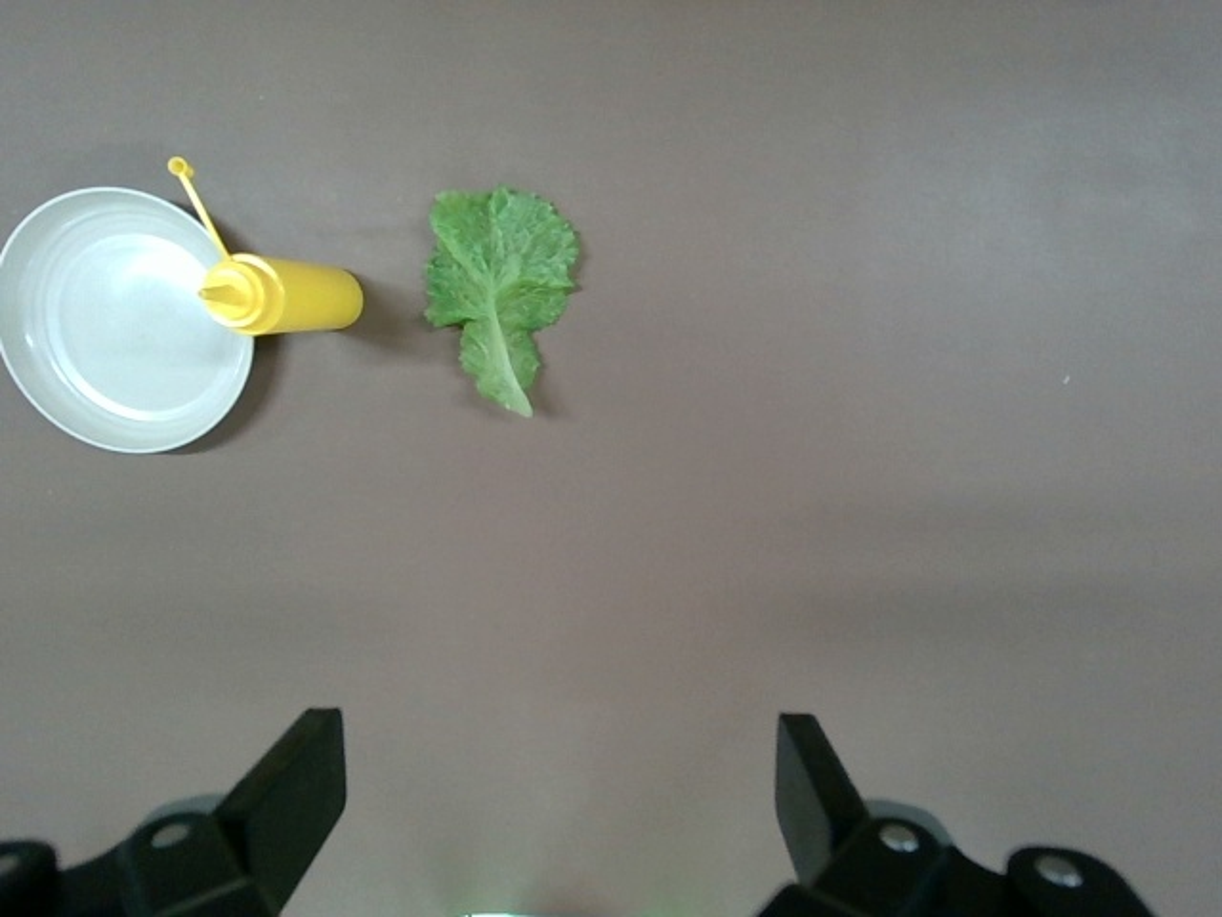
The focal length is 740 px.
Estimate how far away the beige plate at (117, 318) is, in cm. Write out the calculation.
Physical size ≈ 19.9 cm
Opposite edges: (126, 190), (126, 453)
Apparent size = 453 − 190 = 263 px
Distance from the camera = focal length × physical size / apparent size = 740 × 19.9 / 263 = 56.0 cm
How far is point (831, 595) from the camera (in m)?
0.61
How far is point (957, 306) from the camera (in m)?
0.56
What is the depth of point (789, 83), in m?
0.54
